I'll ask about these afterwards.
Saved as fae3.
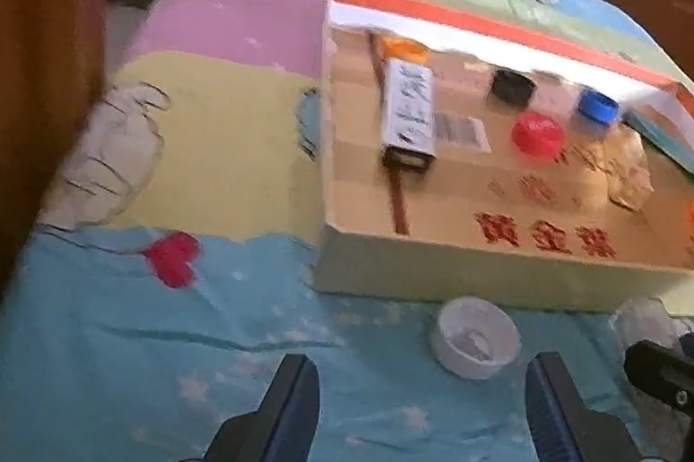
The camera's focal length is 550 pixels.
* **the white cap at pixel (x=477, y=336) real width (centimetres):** 3
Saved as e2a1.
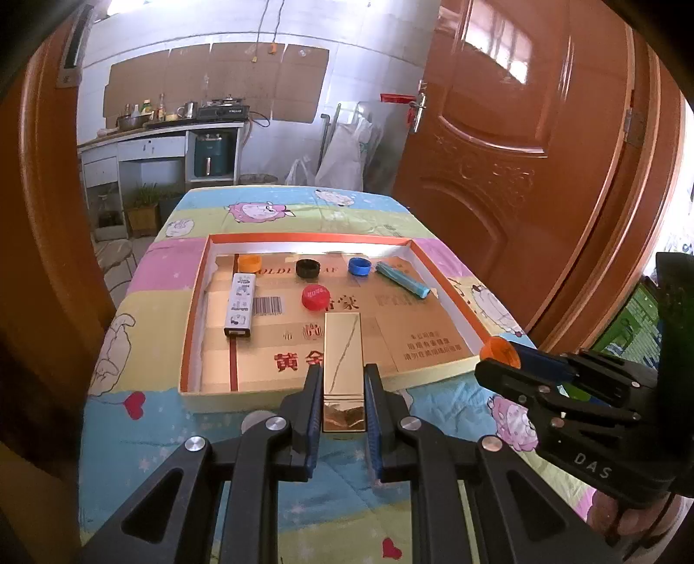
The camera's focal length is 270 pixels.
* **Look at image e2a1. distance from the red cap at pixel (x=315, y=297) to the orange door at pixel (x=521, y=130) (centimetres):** 70
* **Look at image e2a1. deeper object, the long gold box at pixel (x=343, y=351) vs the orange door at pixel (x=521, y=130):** orange door
